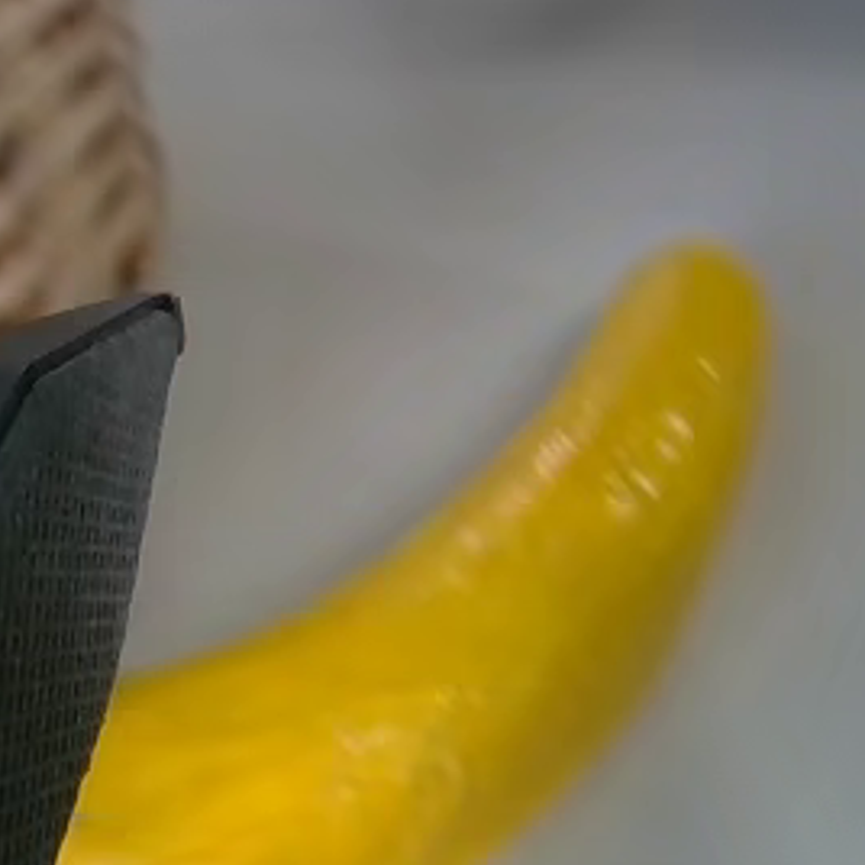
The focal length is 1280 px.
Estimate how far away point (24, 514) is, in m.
0.07
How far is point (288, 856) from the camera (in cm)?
12.7
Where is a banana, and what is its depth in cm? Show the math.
Location: (456, 634)
Edge pixels: (353, 579), (538, 811)
Size in the image = sqrt((538 - 353)**2 + (811 - 579)**2) = 297 px
Actual size ~ 3.4 cm
Distance = focal length * actual size / size in the image = 1280 * 3.4 / 297 = 14.7 cm
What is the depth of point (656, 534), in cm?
16.2
